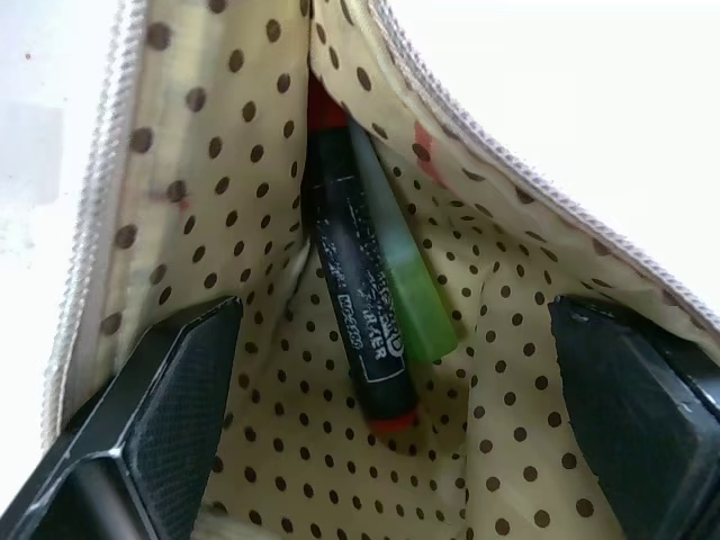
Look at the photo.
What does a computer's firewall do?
A firewall filters network traffic to block unwanted connections.
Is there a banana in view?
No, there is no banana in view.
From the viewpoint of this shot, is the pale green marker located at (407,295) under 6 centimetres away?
no
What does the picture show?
A black marker with red ends and a green pen-like object lie inside an open fabric pouch with a dotted lining, with dark gripper fingers at the edges.
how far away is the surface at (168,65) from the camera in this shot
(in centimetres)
around 6.2 centimetres
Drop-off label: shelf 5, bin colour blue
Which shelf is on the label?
The label says shelf 5.
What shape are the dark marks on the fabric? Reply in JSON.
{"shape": "round"}
